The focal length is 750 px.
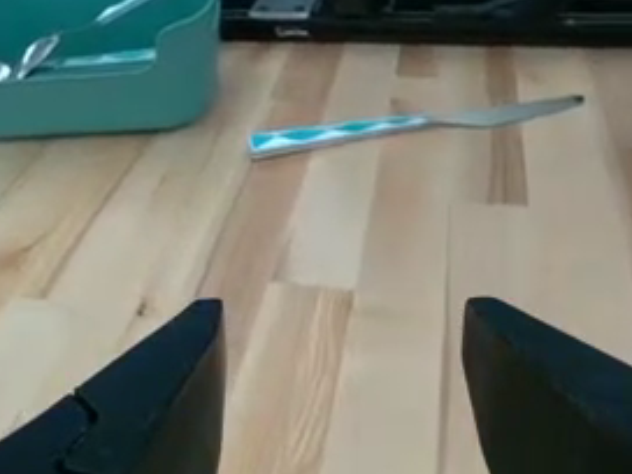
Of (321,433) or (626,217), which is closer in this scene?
(321,433)

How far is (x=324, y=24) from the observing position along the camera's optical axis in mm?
601

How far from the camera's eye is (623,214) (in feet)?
1.346

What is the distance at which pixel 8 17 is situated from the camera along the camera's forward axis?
554mm

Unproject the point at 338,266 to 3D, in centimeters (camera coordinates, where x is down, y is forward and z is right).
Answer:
(1.4, 38.6, 1.1)

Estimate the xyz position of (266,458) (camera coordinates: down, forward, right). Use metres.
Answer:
(0.086, 0.296, -0.020)

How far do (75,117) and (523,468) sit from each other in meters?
0.450

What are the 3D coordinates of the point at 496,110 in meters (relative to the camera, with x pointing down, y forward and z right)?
(-0.084, 0.502, 0.118)

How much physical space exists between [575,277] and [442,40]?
0.921 ft

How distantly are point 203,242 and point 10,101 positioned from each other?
7.21 inches

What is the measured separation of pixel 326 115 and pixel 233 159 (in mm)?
79

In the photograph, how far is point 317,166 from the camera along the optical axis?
0.461 meters

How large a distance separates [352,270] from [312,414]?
0.091 m

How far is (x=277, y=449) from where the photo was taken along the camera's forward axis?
300 mm

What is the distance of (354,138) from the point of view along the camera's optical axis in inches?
18.99

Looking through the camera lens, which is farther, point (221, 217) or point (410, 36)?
point (410, 36)

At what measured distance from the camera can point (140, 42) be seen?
0.559 metres

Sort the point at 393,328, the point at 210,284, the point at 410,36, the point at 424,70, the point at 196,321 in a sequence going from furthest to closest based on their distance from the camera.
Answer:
the point at 410,36, the point at 424,70, the point at 210,284, the point at 393,328, the point at 196,321

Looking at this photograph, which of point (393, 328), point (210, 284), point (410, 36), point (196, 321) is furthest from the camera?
point (410, 36)

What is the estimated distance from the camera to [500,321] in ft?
0.321

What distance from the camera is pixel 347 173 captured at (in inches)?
17.82

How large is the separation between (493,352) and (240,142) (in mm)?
404

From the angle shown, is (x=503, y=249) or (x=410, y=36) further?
(x=410, y=36)
